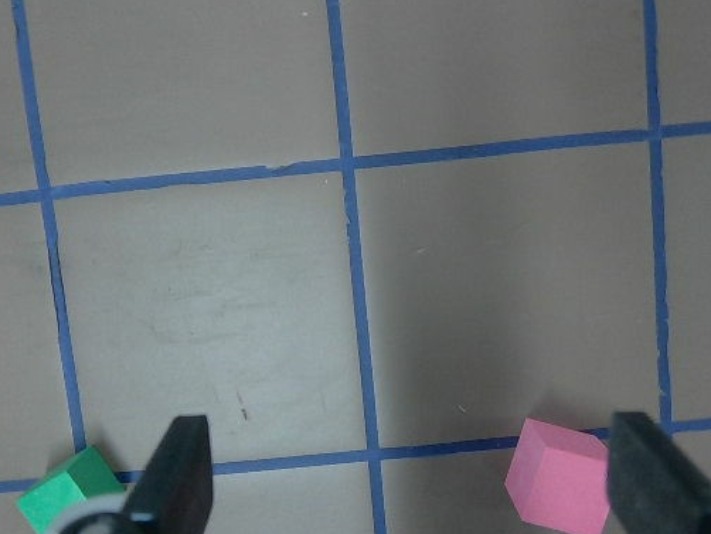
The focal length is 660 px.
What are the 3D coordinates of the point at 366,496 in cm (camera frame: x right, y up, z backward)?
(0.9, -18.7, -54.0)

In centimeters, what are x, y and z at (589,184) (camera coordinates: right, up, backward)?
(18.1, 6.3, -51.0)

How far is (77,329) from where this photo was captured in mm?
528

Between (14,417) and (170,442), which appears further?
(14,417)

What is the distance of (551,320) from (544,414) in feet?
0.25

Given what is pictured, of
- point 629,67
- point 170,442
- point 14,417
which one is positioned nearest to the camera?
point 170,442

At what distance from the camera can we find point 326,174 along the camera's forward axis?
511 millimetres

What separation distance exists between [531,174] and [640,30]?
0.14 m

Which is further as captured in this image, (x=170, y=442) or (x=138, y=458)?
(x=138, y=458)

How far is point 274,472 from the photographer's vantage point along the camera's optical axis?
53.9 cm

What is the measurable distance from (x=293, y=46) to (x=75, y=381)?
0.32m

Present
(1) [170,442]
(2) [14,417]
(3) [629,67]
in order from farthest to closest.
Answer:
1. (2) [14,417]
2. (3) [629,67]
3. (1) [170,442]

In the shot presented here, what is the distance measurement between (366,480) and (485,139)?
0.29 metres

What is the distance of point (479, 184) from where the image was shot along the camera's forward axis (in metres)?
0.51

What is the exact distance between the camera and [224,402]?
53.3 cm

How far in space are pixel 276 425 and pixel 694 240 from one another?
361 millimetres

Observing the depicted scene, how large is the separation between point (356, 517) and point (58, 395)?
0.26 metres

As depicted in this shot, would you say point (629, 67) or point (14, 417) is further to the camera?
point (14, 417)

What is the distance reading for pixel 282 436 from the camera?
1.758 ft

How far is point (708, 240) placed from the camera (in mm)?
514

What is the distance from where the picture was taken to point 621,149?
19.95 inches

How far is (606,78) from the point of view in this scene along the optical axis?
501 millimetres

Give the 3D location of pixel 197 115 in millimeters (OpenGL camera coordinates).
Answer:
(-121, 116, -507)
